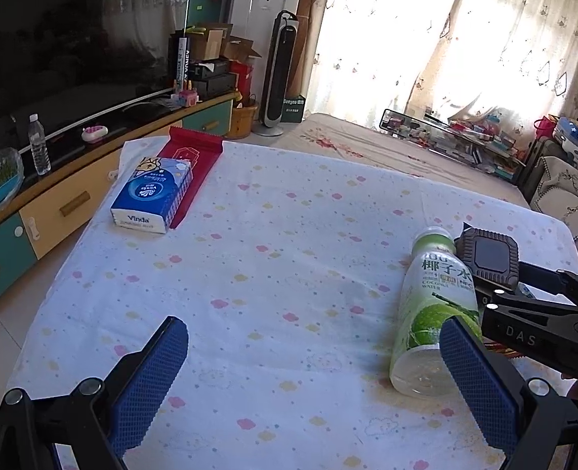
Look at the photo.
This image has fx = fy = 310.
1. Tell me how much more distant pixel (x=328, y=17) is than pixel (x=428, y=400). Measure in cm. No need to be exact. Just the number.
203
2. Please tell me the depth of pixel (x=208, y=53) as seen from the camera. Measure in cm. No need to be exact. Just the number.
163
3. am i right that pixel (x=234, y=89) is further from camera than pixel (x=162, y=94)
Return a boolean.
true
4. Is pixel (x=515, y=56) in front of pixel (x=204, y=460), as seen from the camera? Return a boolean.
false
5. Kindly provide the distance between pixel (x=162, y=94) and pixel (x=234, y=89). Measure in cm. No need to be exact. Just the number.
53
6. dist pixel (x=204, y=460) to pixel (x=208, y=53)? Measure in cm. No need to be exact. Just the number.
199
7. Work out how far pixel (x=428, y=400) is from pixel (x=328, y=17). Measure in cm. No need to be exact. Just the number.
284
